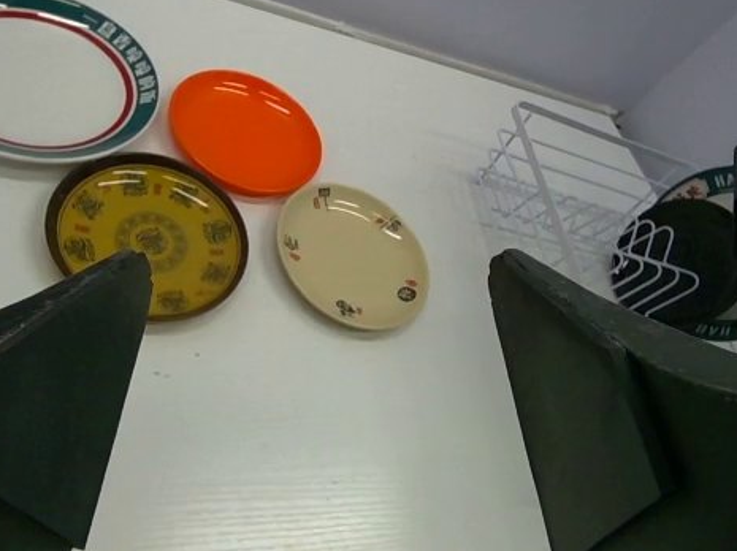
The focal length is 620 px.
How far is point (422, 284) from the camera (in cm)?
57.0
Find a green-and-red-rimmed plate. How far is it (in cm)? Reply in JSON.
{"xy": [16, 72], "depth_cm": 50.7}
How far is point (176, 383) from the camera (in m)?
0.419
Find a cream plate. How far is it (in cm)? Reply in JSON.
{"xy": [351, 255], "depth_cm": 56.2}
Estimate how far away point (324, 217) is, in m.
0.574
